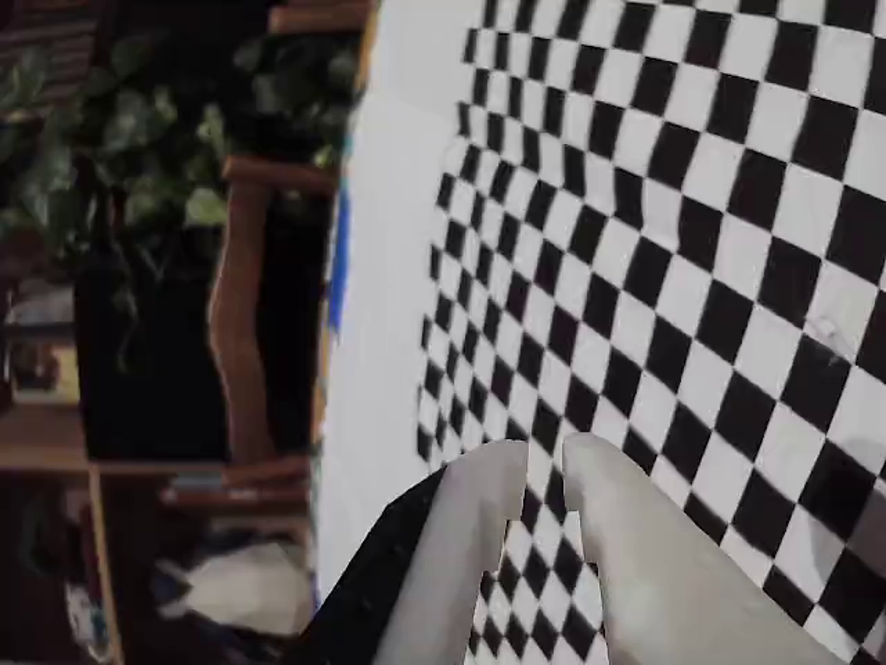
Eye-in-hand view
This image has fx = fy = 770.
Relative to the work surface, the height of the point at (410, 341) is 0.0 inches.
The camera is 5.5 inches above the work surface.
